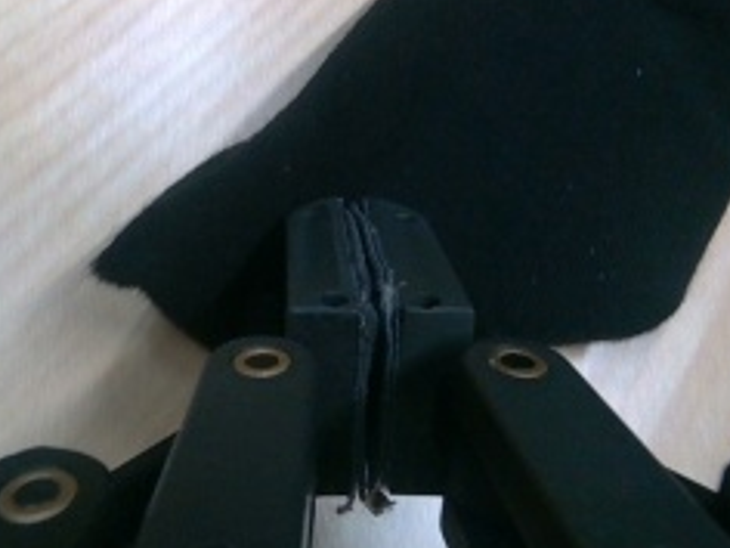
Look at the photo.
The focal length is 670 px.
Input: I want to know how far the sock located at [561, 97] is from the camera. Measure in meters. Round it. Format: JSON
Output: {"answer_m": 0.13}
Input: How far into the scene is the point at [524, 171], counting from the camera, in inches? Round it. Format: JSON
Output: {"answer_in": 5}
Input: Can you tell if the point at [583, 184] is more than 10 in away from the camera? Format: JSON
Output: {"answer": false}
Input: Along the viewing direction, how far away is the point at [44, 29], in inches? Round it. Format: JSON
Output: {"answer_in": 5}
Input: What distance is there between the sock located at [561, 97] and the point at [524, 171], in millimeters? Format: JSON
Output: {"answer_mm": 21}
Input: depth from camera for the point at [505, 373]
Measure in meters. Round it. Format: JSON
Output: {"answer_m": 0.07}
